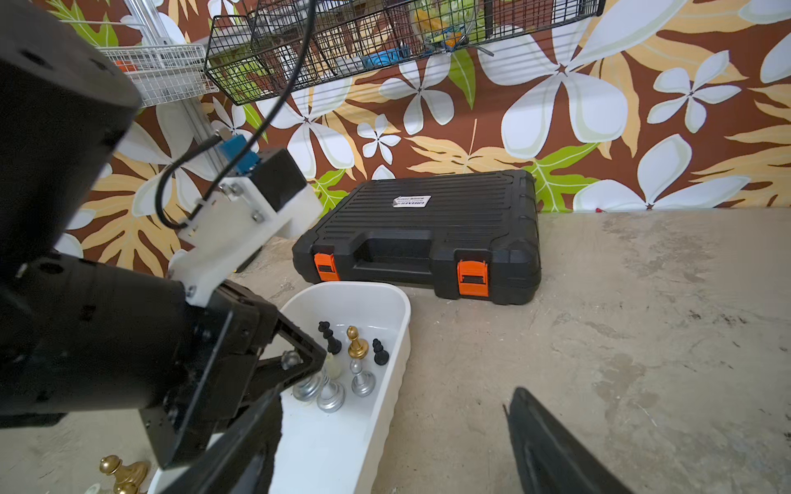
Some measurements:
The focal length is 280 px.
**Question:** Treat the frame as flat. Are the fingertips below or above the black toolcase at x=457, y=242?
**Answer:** Below.

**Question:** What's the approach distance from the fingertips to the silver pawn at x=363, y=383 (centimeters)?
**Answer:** Around 14.2 cm.

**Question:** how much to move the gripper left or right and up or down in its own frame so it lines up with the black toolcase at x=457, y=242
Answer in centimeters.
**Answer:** 7.9 cm right, then 6.7 cm down.

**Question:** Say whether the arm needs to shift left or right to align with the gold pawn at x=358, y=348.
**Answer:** Left.

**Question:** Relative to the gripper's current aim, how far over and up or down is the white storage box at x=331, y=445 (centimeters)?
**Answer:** 6.1 cm left, then 18.7 cm down.

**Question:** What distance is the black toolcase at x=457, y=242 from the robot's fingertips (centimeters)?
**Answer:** Around 27.7 cm.

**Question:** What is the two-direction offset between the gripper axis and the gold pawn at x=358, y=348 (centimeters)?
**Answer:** 4.4 cm left, then 16.3 cm down.

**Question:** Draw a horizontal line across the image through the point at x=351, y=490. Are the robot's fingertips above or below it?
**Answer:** Above.

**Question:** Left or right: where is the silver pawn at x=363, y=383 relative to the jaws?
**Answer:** Left.

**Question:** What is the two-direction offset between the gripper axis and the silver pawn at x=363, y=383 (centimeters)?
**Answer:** 3.3 cm left, then 16.7 cm down.

